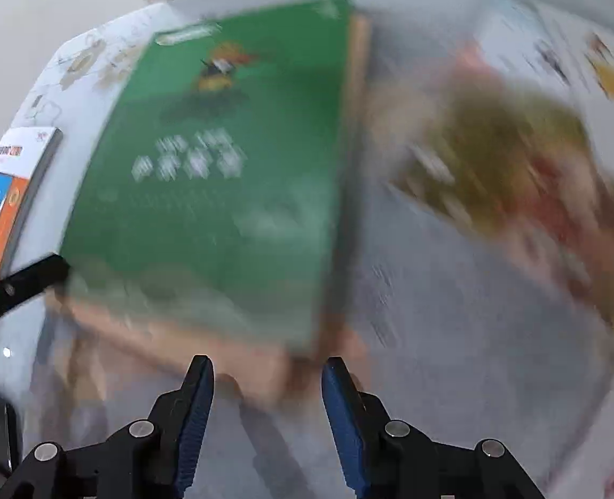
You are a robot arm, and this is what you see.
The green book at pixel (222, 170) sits 143 mm from the camera.
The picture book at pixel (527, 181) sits 113 mm from the camera.
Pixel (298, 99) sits 144 mm from the camera.
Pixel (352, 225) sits 131 mm from the camera.
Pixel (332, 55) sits 147 mm from the camera.
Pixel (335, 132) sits 132 mm from the camera.
